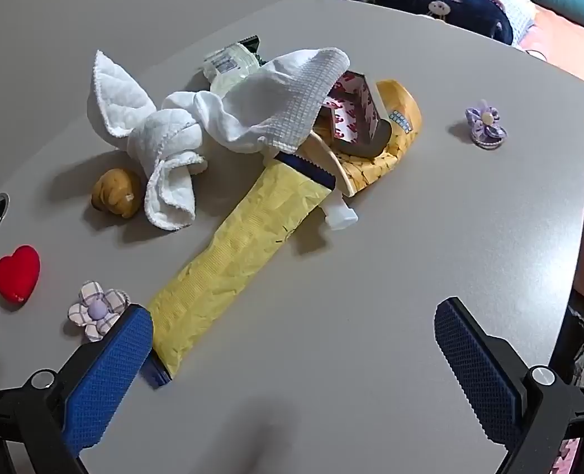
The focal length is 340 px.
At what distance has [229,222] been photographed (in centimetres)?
19.1

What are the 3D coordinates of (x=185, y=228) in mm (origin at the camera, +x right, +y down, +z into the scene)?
(-75, -6, 234)

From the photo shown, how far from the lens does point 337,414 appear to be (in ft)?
0.521

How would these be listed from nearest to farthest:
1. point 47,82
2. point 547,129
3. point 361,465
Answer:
point 361,465 → point 547,129 → point 47,82

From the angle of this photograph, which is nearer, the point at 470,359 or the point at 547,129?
the point at 470,359

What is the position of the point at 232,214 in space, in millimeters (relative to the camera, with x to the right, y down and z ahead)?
(-34, -13, 194)

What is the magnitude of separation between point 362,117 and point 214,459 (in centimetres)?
21.7

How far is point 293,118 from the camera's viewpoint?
195mm

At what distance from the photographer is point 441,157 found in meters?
0.247

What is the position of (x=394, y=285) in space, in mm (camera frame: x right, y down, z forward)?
(60, 29, 196)

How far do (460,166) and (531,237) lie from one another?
80 mm

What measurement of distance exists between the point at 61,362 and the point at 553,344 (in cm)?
31.3

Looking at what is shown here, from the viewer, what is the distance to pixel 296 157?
205mm

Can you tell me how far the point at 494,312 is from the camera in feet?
0.578

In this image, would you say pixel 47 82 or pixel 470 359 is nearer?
pixel 470 359

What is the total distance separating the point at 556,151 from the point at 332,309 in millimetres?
253

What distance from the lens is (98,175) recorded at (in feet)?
0.915

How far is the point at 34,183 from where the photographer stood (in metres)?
0.288

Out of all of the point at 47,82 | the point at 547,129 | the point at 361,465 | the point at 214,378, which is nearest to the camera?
the point at 361,465

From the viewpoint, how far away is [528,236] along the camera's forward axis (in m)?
0.200

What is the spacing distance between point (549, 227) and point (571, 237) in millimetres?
22

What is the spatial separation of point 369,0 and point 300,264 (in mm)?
729

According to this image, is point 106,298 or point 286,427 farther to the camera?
point 106,298
